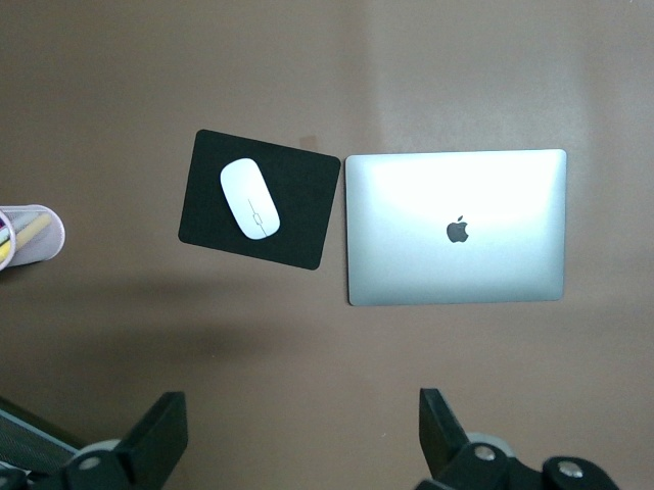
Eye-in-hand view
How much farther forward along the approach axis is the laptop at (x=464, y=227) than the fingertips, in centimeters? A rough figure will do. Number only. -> 39
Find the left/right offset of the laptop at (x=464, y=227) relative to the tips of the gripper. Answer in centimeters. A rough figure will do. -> right: 20
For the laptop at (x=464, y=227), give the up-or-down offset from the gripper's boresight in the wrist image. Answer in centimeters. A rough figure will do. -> up: 6
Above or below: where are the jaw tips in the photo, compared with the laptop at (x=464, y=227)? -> below
